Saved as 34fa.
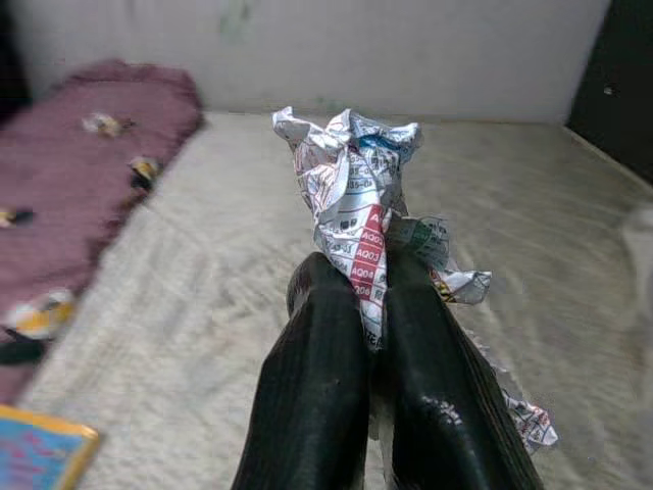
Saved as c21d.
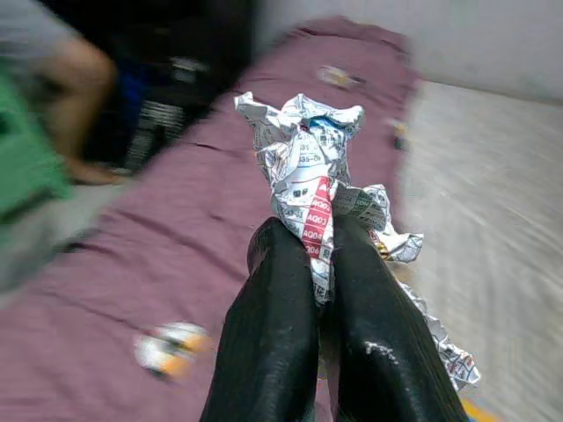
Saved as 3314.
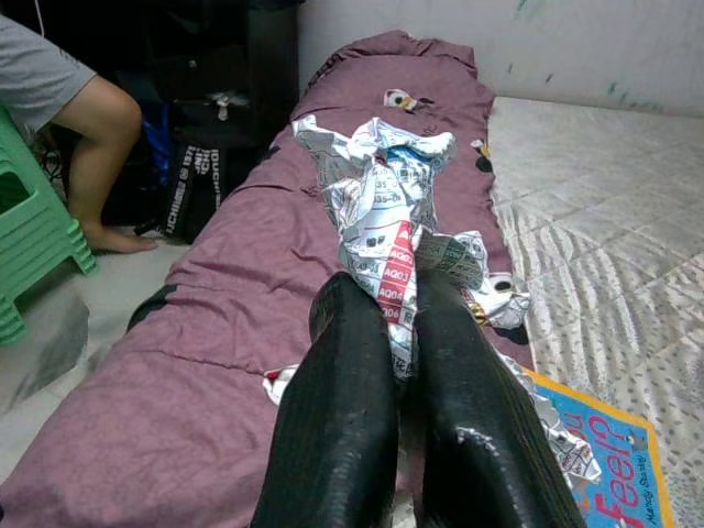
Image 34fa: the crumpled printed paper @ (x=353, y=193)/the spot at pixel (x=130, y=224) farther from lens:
spot at pixel (x=130, y=224)
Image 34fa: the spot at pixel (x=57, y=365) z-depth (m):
0.546
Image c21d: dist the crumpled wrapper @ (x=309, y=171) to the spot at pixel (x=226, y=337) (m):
0.042
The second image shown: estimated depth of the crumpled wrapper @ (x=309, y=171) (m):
0.085
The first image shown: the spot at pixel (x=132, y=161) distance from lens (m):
0.953
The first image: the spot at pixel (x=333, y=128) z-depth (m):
0.098
